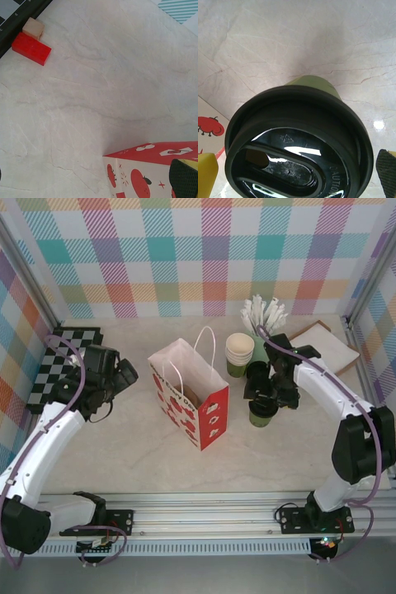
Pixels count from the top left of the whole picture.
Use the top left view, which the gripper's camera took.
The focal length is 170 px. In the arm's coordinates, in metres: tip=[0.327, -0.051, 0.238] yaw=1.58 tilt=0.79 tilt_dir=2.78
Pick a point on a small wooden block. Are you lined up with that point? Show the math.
Small wooden block: pixel (33, 27)
Spot straight below the gripper: (40, 157)
Error right in the picture ≈ -0.028 m
Error up in the picture ≈ 0.223 m
Picture right, in the arm's axes = (cos(yaw), sin(yaw)) = (cos(1.58), sin(1.58)) = (-0.009, 1.000)
Picture up, in the arm's axes = (-sin(yaw), cos(yaw)) = (-1.000, -0.009)
Move = error right · picture right + error up · picture up = -0.028 · (-0.009, 1.000) + 0.223 · (-1.000, -0.009) = (-0.223, -0.030) m
New position = tip + move = (0.327, -0.051) + (-0.223, -0.030) = (0.104, -0.081) m
Distance to move = √((-0.223)² + (-0.030)²) = 0.225 m
Lined up (within 0.02 m)? 0.225 ≥ 0.02, so no
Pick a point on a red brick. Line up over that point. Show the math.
Red brick: pixel (31, 48)
Spot straight below the gripper: (40, 157)
Error right in the picture ≈ -0.027 m
Error up in the picture ≈ 0.188 m
Picture right, in the arm's axes = (cos(yaw), sin(yaw)) = (cos(1.58), sin(1.58)) = (-0.009, 1.000)
Picture up, in the arm's axes = (-sin(yaw), cos(yaw)) = (-1.000, -0.009)
Move = error right · picture right + error up · picture up = -0.027 · (-0.009, 1.000) + 0.188 · (-1.000, -0.009) = (-0.188, -0.029) m
New position = tip + move = (0.327, -0.051) + (-0.188, -0.029) = (0.139, -0.080) m
Distance to move = √((-0.188)² + (-0.029)²) = 0.190 m
Lined up already (within 0.02 m)? 0.190 ≥ 0.02, so no
